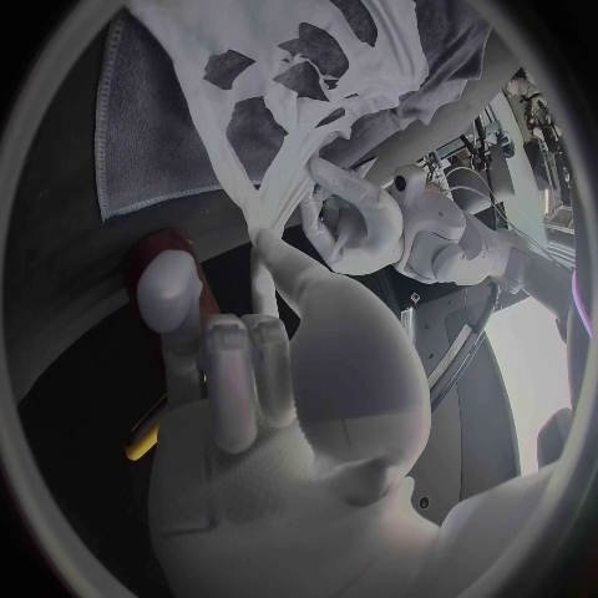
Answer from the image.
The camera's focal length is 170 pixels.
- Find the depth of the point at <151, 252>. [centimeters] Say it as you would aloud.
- twelve centimetres
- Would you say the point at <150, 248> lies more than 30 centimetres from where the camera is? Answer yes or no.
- no
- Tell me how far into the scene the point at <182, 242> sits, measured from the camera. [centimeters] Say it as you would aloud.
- fifteen centimetres
